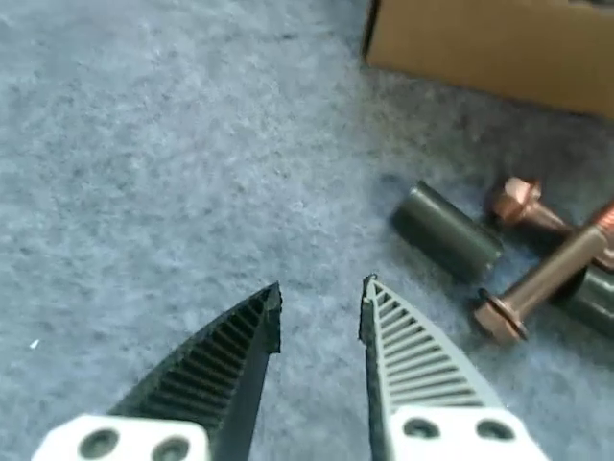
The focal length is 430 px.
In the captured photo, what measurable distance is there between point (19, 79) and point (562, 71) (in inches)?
7.50

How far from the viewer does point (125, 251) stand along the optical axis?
149 mm

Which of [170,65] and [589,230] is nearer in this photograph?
[589,230]

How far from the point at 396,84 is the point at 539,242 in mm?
76

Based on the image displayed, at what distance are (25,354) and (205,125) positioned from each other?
98 mm

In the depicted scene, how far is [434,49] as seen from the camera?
0.476ft

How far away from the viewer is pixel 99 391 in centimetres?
14.0

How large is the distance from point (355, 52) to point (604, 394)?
146 millimetres

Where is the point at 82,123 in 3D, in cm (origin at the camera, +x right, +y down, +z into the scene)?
(-8.2, -3.8, 15.8)

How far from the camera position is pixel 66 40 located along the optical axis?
165mm

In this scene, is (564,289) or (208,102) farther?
(208,102)

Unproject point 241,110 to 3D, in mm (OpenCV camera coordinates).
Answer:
(-24, -43, 159)

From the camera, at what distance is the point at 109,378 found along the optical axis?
140 millimetres

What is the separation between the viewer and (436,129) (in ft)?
0.518

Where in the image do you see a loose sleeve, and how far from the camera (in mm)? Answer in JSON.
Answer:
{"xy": [446, 230], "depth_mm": 136}

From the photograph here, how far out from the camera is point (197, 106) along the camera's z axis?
15.9cm

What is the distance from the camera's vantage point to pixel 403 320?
0.104 meters
